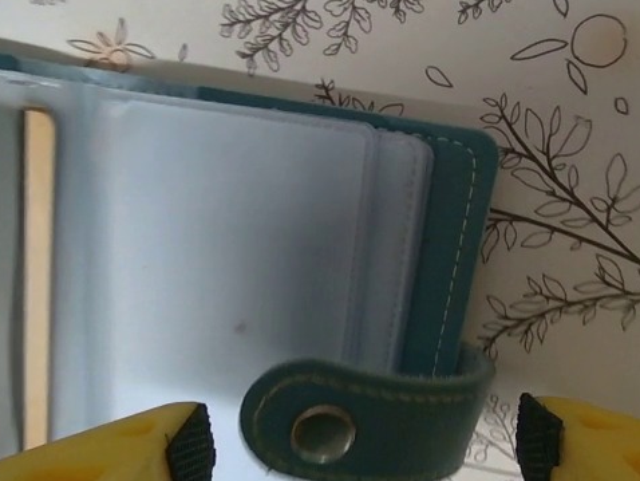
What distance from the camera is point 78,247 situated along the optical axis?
0.12m

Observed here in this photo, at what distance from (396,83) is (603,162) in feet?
0.13

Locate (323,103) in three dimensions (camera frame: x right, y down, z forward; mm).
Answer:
(1, -26, 101)

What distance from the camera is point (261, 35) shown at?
10.1cm

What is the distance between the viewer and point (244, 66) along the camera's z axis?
10.3 centimetres

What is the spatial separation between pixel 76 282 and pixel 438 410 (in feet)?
0.27

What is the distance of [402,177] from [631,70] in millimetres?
43

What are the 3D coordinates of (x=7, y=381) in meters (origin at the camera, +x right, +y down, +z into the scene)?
(-0.073, 0.033, 0.128)

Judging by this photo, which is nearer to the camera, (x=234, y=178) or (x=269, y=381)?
(x=269, y=381)

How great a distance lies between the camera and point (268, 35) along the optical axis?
0.10m

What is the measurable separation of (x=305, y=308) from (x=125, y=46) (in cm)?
6.5

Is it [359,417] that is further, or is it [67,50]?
[67,50]

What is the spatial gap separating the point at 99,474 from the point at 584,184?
3.52 inches

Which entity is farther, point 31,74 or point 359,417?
point 31,74

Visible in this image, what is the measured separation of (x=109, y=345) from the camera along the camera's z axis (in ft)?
0.39

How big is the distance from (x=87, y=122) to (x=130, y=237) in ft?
0.08

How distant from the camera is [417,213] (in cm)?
9.5

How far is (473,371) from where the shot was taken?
0.10m

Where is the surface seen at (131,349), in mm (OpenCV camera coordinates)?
(-41, 24, 118)

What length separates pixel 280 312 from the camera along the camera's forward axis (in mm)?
106

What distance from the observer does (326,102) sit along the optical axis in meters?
0.10
